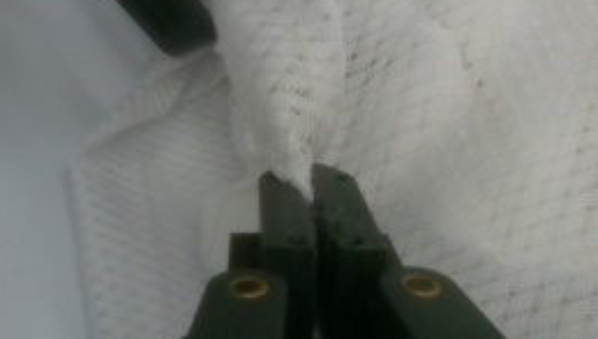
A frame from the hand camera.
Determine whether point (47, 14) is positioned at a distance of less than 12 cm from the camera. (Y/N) N.
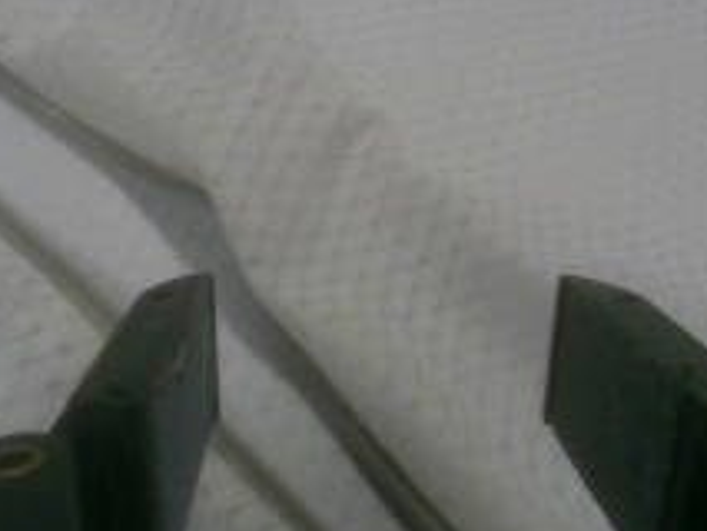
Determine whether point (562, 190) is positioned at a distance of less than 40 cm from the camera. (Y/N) Y.
